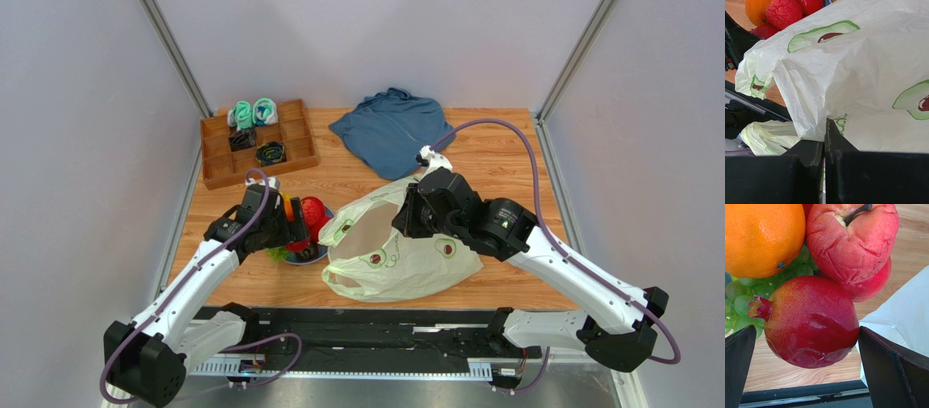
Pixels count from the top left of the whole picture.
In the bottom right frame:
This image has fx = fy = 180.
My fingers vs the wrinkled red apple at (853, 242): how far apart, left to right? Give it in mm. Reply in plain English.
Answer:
The horizontal offset in the image from the tool tip to the wrinkled red apple at (853, 242) is 28 mm right.
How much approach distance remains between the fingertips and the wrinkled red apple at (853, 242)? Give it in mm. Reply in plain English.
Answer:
In the pointing direction, the distance still to close between the jaws and the wrinkled red apple at (853, 242) is 20 mm.
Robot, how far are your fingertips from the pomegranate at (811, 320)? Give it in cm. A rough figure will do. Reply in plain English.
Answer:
Right now, the pomegranate at (811, 320) is 3 cm from the gripper tips.
